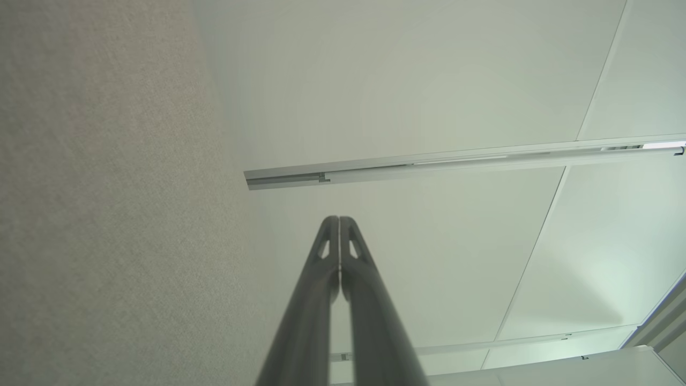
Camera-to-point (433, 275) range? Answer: About 1038 mm.
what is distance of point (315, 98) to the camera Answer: About 676 mm.
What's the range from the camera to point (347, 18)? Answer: About 588 mm.
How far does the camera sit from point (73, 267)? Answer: About 140 mm.
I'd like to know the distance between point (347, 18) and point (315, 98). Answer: About 192 mm.
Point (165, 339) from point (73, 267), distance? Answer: About 95 mm.
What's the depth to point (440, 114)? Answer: About 715 mm.
